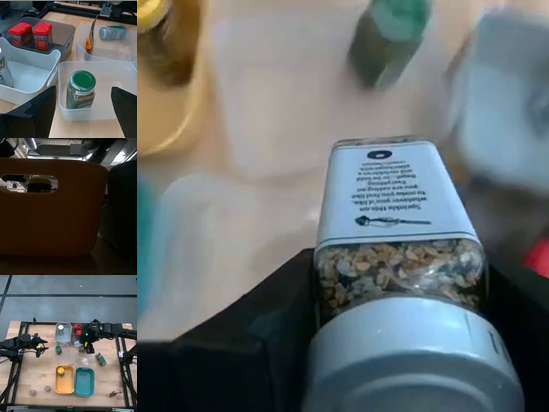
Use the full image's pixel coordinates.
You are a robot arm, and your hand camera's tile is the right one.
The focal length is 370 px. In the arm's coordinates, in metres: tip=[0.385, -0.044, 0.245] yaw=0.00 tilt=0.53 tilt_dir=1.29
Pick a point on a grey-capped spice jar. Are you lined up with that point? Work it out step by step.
Grey-capped spice jar: pixel (398, 234)
Where the gripper would land: (389, 269)
Error right in the image ~ -0.002 m
Error up in the image ~ 0.009 m
Image right, in the arm's axes = (cos(yaw), sin(yaw)) = (cos(0.00), sin(0.00)) = (1.000, 0.000)
Image up, in the arm's axes = (-sin(yaw), cos(yaw)) = (0.000, 1.000)
Move = error right * image right + error up * image up = -0.002 * (1.000, 0.000) + 0.009 * (0.000, 1.000) = (-0.002, 0.009) m
New position = tip + move = (0.385, -0.044) + (-0.002, 0.009) = (0.383, -0.035) m
Length of the move = sqrt((-0.002)**2 + 0.009**2) = 0.009 m
Lined up (within 0.02 m)? 0.009 < 0.02, so yes
